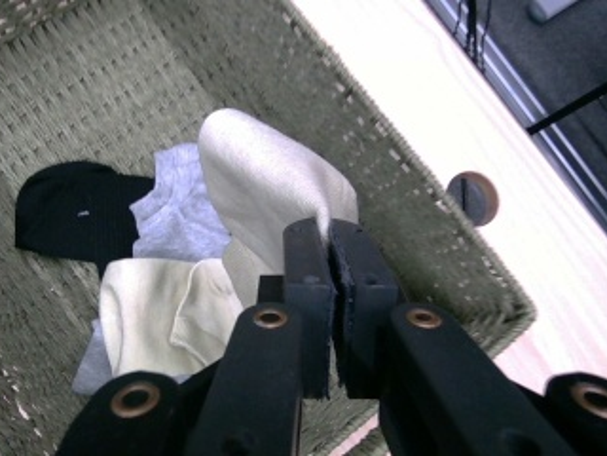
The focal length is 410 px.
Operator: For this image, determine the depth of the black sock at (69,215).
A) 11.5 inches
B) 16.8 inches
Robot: A) 11.5 inches
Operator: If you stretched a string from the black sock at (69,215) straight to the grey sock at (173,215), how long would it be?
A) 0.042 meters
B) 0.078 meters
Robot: B) 0.078 meters
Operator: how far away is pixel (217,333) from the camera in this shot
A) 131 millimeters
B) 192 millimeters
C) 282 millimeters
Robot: C) 282 millimeters
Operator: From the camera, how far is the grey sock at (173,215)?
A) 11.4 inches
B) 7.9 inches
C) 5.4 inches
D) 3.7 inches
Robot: A) 11.4 inches
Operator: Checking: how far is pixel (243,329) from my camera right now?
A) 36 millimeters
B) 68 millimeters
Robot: B) 68 millimeters
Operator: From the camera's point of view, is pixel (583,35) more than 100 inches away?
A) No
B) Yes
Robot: A) No
